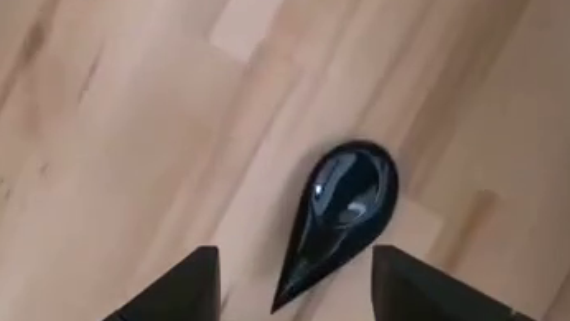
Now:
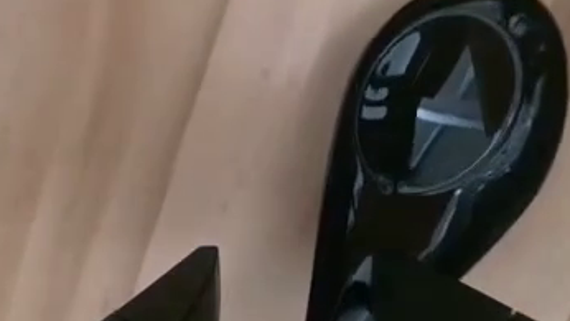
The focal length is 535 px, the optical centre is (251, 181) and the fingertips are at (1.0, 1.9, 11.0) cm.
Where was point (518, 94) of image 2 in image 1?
[379, 189]
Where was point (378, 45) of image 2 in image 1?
[323, 161]
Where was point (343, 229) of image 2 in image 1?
[305, 235]
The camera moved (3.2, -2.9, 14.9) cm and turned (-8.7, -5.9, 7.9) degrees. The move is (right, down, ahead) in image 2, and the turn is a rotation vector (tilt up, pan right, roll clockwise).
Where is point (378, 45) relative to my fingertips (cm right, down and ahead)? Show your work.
Match in image 1: (323, 161)
Lens distortion: small, but the point shifts too little to triangulate reliably
Depth ≈ 10.2 cm
Right of the camera = (x - centre x) * depth / focal length = (378 - 251) * 10.2 / 535 = 2.4 cm
Down from the camera = (y - centre y) * depth / focal length = (45 - 181) * 10.2 / 535 = -2.6 cm
Offset = (right, down, depth) - fingertips = (2.4, -2.6, 10.2) - (1.0, 1.9, 11.0) = (1.4, -4.5, -0.8) cm
Between the fingers? no
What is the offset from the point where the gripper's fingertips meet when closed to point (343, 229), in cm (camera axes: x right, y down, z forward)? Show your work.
Match in image 1: (305, 235)
Lens distortion: small
Corrected for the turn = (305, 235) rotated by (8.7, 5.9, -7.9) degrees = (363, 142)
Parallax in y = 142 - 229 = -87 px
Pixels from centre = 142 - 181 = -39 px
Depth = (focal length * move down - pixels from centre * move ahead) / parallax = (535 * (-2.9) - (-39) * 14.9) / (-87) = (-1551.5 - (-581.1)) / (-87) = -970.4 / (-87) = 11.2 cm
Right of the camera = (x - centre x) * depth / focal length = (343 - 251) * 11.2 / 535 = 1.9 cm
Down from the camera = (y - centre y) * depth / focal length = (229 - 181) * 11.2 / 535 = 1.0 cm
Offset = (right, down, depth) - fingertips = (1.9, 1.0, 11.2) - (1.0, 1.9, 11.0) = (0.9, -0.9, 0.2) cm
Between the fingers? yes
